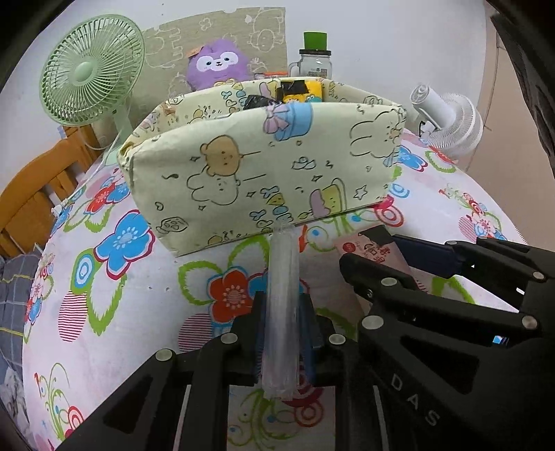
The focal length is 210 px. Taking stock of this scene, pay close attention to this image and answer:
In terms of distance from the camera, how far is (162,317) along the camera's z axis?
0.427 feet

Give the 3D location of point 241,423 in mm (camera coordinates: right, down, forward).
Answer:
(-22, 103, 87)

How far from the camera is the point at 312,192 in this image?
5.70 inches

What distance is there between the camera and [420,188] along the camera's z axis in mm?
206

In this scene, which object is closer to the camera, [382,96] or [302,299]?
[302,299]

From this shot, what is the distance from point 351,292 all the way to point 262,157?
103 mm

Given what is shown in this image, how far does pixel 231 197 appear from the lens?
12.5 cm

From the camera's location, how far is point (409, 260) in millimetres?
120

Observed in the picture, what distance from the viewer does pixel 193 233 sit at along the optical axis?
0.458 feet

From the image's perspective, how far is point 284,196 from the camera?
141 millimetres

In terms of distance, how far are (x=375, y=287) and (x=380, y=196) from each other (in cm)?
11.3

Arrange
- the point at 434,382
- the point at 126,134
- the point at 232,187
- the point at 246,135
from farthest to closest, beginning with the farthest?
the point at 126,134
the point at 232,187
the point at 246,135
the point at 434,382

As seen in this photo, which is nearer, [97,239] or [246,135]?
[246,135]

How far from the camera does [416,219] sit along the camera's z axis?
6.95 inches

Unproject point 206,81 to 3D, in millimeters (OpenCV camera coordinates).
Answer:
(-149, -330, 324)

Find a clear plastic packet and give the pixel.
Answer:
[281,294]

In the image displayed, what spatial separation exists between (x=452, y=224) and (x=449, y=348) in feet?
0.641

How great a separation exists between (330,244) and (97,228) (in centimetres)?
26.9
